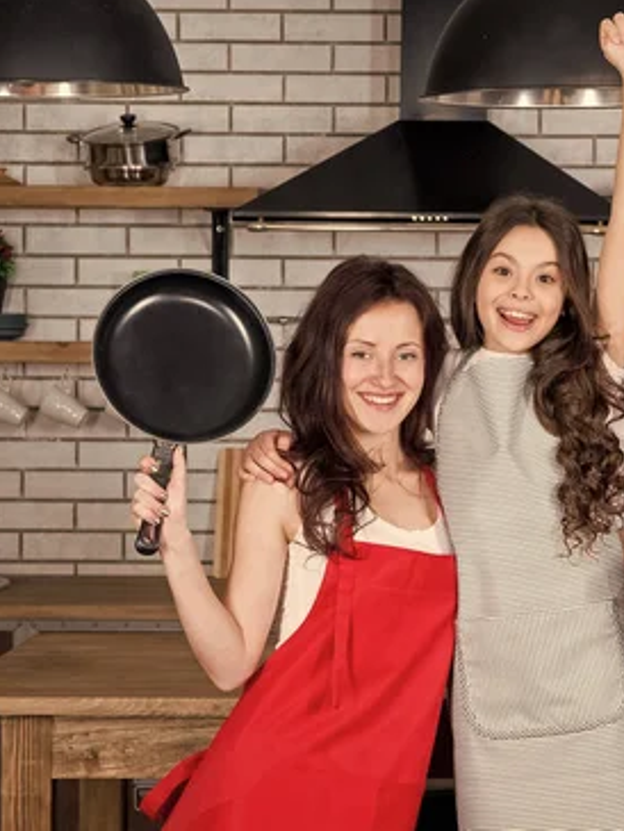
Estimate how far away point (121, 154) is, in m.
5.871
